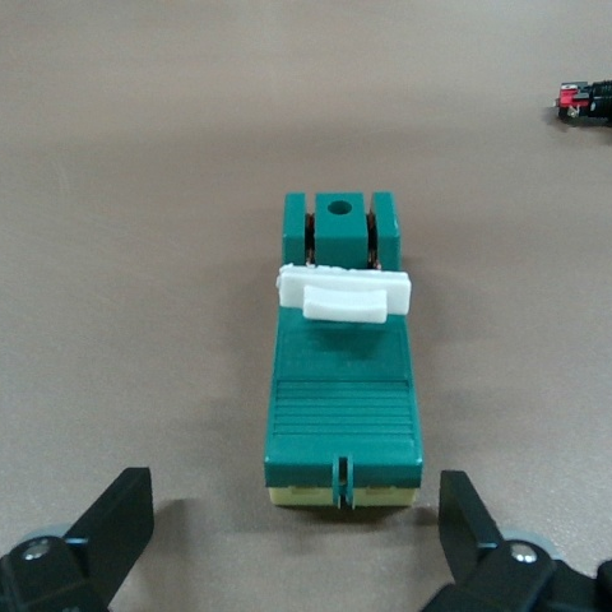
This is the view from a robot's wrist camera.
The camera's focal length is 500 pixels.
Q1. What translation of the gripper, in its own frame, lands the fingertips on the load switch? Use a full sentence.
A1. To bring the fingertips to the load switch, the gripper must move 1.5cm right, 4.3cm up and 1.4cm back.

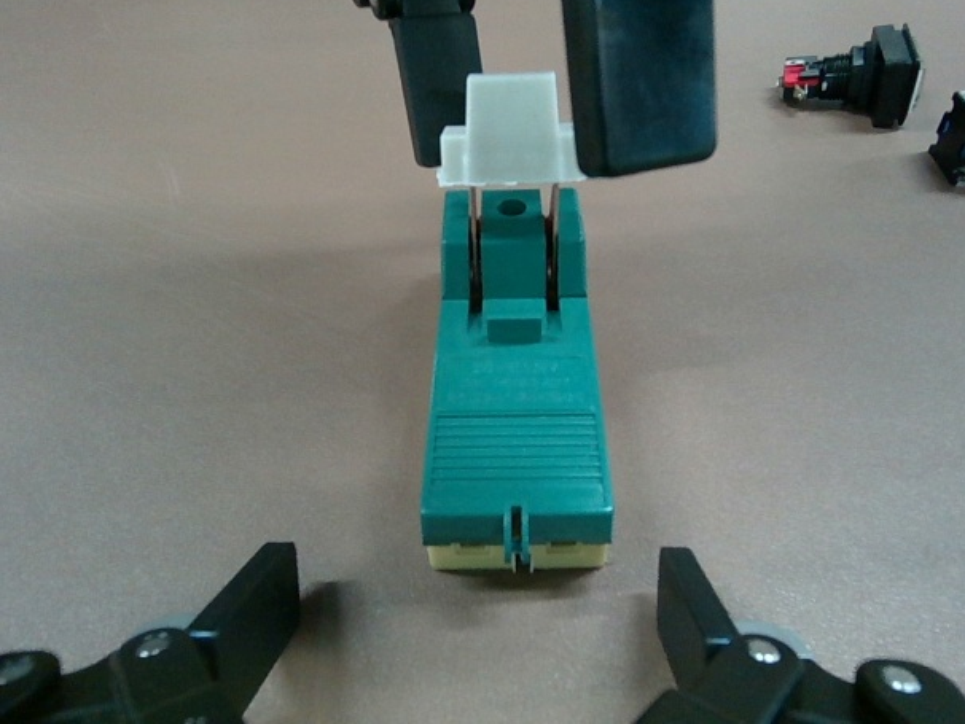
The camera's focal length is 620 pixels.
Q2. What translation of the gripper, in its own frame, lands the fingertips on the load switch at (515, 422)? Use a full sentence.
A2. To bring the fingertips to the load switch at (515, 422), the gripper must move 1.0cm right, 4.6cm up and 1.1cm back.

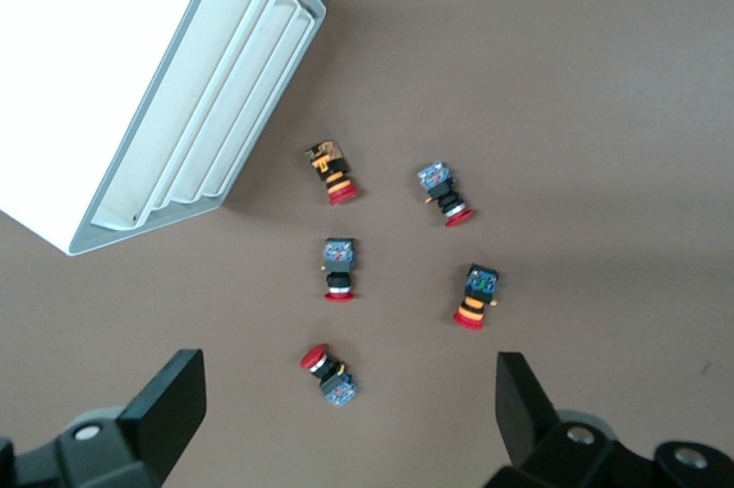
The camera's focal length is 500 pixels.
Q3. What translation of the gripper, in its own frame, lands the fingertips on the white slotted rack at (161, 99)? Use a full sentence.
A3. To bring the fingertips to the white slotted rack at (161, 99), the gripper must move 15.7cm left, 11.5cm up and 22.3cm forward.

